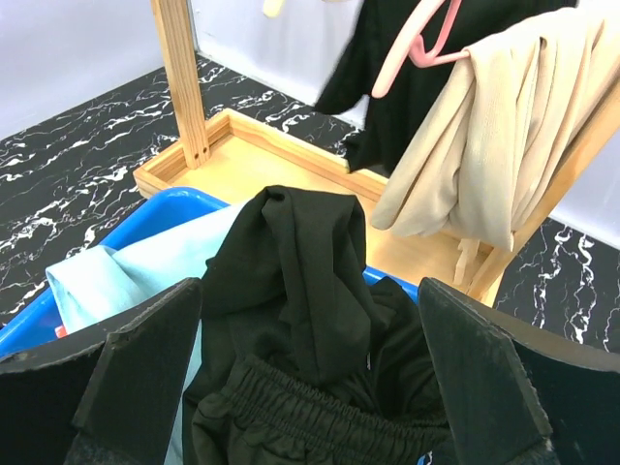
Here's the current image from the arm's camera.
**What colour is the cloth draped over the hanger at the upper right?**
Beige

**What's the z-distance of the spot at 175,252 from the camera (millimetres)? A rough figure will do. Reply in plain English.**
Estimated at 377 mm.

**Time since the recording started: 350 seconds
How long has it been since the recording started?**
350 seconds

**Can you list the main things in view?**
Black garment, light blue cloth, blue bin, wooden rack, hanger, beige cloth, dark gripper fingers, black marbled surface

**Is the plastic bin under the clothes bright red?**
No, the bin is blue.

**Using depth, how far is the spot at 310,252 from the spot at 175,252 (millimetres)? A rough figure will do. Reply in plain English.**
Roughly 217 mm.

